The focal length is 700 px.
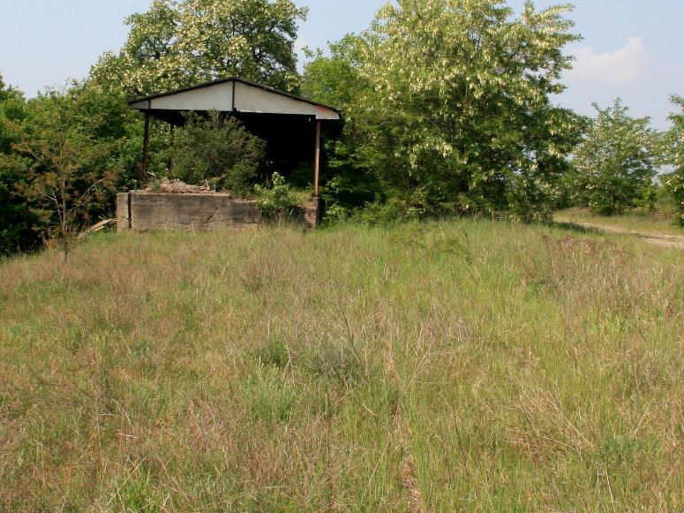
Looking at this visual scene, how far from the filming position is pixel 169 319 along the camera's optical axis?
746 centimetres

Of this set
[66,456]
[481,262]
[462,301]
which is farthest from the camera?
[481,262]

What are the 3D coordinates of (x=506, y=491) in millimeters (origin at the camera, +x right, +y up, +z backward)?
(817, -1161, -3568)

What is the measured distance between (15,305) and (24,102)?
48.7 ft

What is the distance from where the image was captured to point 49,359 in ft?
20.0

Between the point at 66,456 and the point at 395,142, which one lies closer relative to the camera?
the point at 66,456

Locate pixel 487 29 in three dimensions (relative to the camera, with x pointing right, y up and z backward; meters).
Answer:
(4.04, 6.33, -19.04)

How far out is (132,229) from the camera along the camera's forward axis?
16.4 metres

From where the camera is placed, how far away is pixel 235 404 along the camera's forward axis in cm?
473

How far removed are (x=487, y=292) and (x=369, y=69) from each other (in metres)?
13.5

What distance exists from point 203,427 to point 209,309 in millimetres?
3794

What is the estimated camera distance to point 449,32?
18617 mm

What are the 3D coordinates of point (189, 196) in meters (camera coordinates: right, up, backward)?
(-3.64, 1.46, -16.47)

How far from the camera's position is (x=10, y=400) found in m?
5.07

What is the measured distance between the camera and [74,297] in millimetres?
8562

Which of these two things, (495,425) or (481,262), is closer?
(495,425)

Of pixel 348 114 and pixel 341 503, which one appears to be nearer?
pixel 341 503

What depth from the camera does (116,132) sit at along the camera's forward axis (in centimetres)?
2026

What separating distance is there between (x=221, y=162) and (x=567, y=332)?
13060 millimetres

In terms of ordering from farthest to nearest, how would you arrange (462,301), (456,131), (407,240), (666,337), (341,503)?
(456,131)
(407,240)
(462,301)
(666,337)
(341,503)

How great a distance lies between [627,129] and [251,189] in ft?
94.6

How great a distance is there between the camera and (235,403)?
15.6ft

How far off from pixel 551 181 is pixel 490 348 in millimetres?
14484
